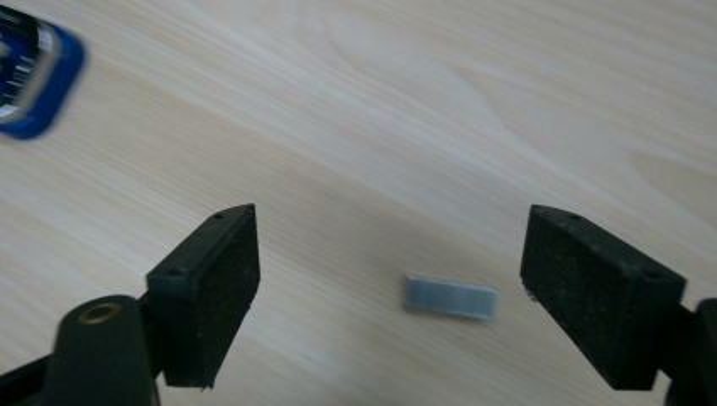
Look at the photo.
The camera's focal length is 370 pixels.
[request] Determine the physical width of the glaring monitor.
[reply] glaring monitor not visible
